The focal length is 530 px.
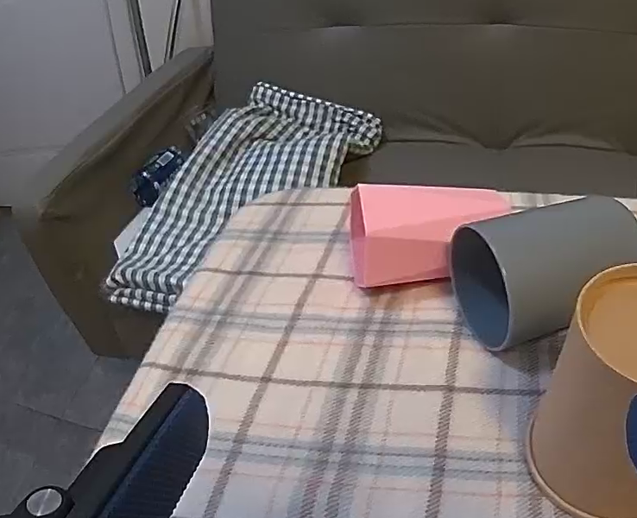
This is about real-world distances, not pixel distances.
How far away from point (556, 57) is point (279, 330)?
2.581ft

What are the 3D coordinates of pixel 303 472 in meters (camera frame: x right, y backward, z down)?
(-0.010, -0.237, 0.100)

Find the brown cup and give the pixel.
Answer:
(617, 402)

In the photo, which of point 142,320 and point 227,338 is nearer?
point 227,338

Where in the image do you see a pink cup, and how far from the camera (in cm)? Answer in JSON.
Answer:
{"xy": [414, 234], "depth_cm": 30.1}

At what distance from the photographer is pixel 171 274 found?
2.222ft

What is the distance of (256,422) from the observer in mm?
266

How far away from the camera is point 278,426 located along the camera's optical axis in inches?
10.33

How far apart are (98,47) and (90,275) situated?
2.504 ft

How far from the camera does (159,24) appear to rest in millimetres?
1147

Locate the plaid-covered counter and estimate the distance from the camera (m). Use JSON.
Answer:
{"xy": [367, 480], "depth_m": 0.229}

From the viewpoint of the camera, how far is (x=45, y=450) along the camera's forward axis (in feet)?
2.860

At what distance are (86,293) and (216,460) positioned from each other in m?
0.630

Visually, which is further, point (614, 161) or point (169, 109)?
point (169, 109)

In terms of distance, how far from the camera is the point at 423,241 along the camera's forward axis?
11.91 inches

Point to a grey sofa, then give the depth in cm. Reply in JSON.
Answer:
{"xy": [496, 57], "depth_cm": 86.6}

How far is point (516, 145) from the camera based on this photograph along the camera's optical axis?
0.925 m

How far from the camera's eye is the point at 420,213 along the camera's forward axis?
30.6 cm

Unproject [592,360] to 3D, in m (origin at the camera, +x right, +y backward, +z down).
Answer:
(0.094, -0.165, 0.036)

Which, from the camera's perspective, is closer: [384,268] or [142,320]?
[384,268]

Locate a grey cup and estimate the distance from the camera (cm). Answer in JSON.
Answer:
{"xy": [544, 268], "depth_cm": 24.7}

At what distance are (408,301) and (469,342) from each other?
0.050m
